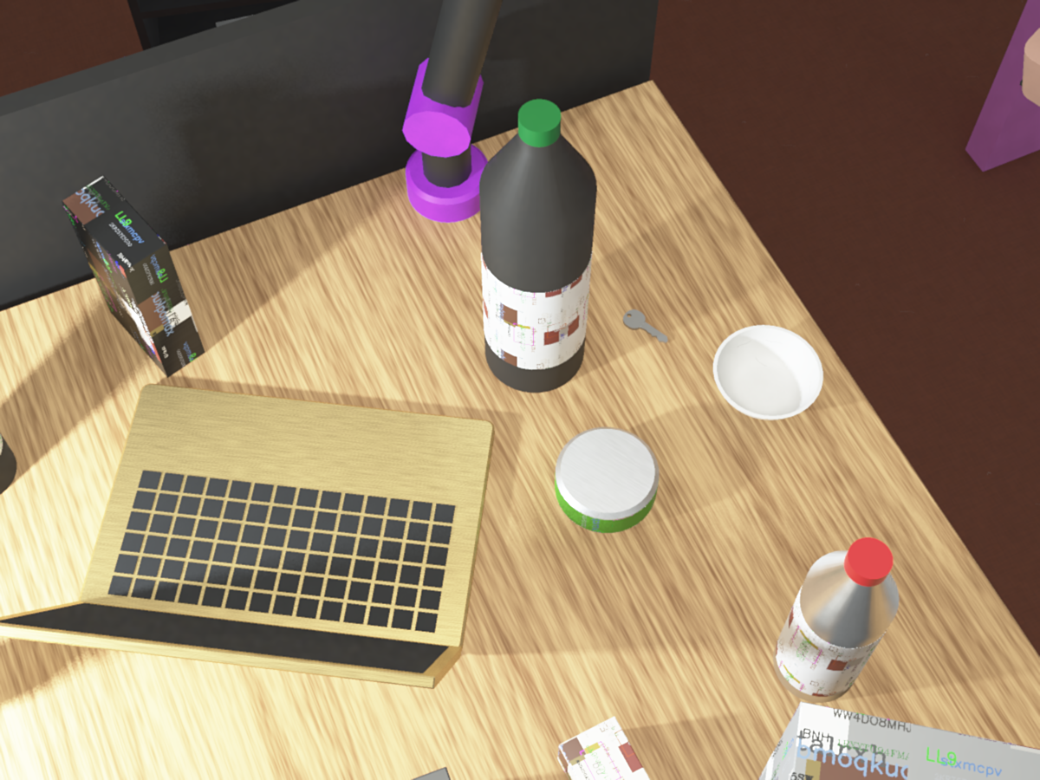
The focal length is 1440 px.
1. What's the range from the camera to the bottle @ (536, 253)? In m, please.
1.071 m.
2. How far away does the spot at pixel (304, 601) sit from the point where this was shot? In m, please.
1.139 m.
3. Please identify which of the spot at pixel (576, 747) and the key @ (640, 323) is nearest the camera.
The spot at pixel (576, 747).
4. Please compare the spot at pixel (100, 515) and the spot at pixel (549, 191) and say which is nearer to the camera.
The spot at pixel (549, 191).
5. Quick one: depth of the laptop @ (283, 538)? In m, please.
1.167 m.
